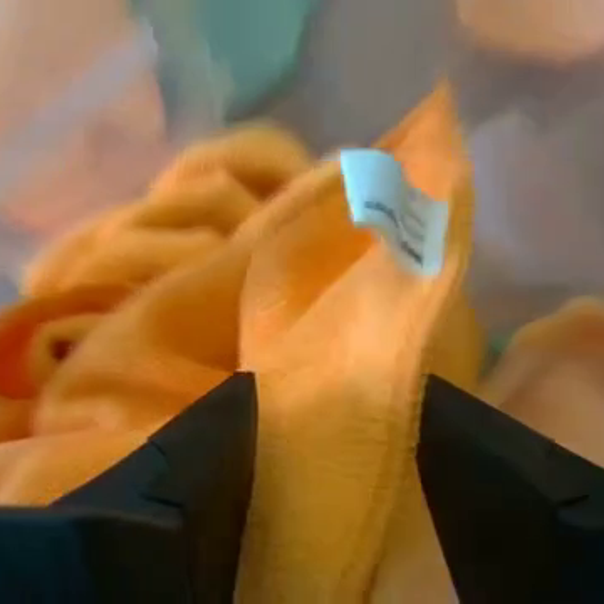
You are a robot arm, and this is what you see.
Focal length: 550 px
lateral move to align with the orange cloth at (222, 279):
3.1 cm to the left
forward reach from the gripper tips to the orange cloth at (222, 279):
6.4 cm
